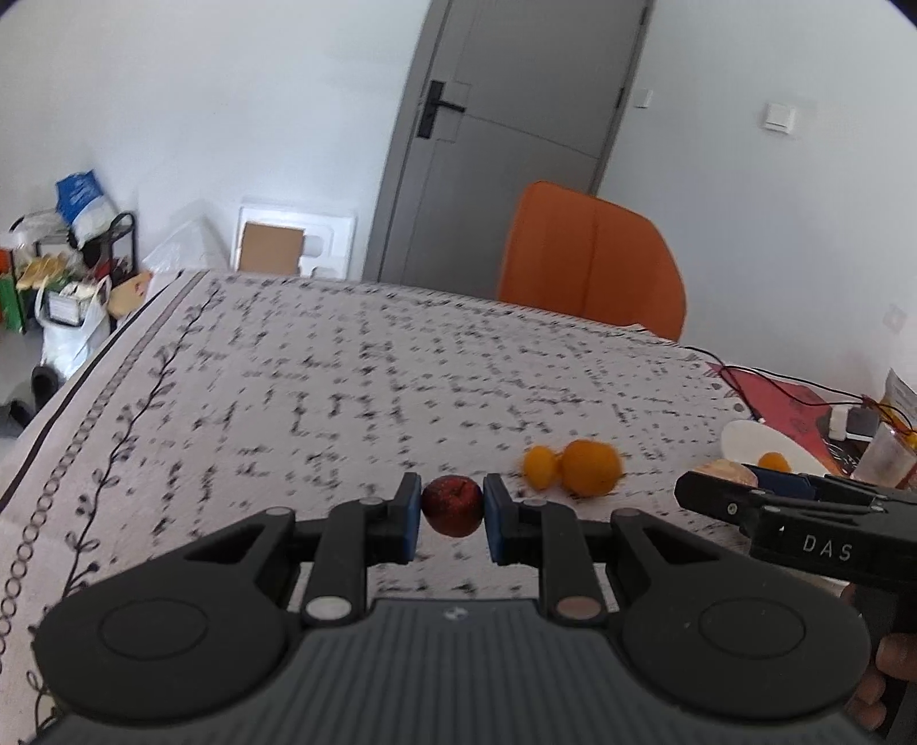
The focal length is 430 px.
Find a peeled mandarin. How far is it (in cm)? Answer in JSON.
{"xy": [590, 466], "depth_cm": 25.0}
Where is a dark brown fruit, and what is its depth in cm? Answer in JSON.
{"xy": [450, 500], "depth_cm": 12.7}
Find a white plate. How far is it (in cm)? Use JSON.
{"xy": [746, 440], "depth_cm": 33.1}
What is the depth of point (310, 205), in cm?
146.3
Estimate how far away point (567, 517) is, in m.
0.10
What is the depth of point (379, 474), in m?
0.23
